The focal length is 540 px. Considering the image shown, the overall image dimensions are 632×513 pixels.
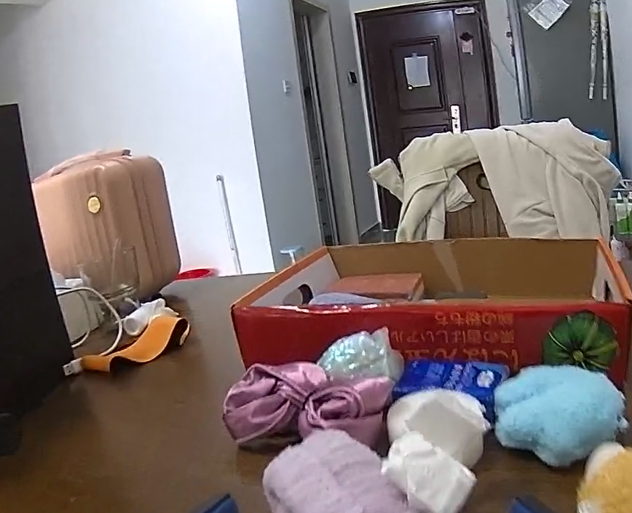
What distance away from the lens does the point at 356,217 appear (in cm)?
455.1

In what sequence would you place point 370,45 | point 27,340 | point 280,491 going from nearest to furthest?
point 280,491 < point 27,340 < point 370,45

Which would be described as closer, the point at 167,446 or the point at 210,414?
the point at 167,446

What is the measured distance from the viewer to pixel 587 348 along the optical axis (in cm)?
35.3

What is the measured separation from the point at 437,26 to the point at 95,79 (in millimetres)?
2889

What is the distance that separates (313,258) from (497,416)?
34.4cm

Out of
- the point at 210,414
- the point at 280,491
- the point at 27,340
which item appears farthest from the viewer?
the point at 27,340

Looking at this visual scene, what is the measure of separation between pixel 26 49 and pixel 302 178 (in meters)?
2.32

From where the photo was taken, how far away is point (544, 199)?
45.71 inches

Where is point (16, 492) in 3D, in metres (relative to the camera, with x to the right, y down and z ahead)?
(-0.245, 0.170, 0.353)

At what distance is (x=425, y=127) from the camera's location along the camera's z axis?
4764 mm

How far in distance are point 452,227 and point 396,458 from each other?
1066mm

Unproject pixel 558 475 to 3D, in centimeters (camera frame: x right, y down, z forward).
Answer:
(14.1, 12.4, 27.4)

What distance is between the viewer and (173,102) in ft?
10.19

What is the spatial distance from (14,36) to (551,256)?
420.2cm

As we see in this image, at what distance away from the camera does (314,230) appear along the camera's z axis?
12.516 feet

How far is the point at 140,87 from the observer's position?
315.5 centimetres

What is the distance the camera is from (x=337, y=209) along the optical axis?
440.3 cm

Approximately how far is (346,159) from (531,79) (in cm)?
189.4

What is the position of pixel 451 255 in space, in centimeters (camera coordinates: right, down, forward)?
(15.4, -0.4, 60.8)

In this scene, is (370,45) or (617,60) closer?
(617,60)

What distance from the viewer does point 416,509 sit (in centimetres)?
22.8

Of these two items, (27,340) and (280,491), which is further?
(27,340)
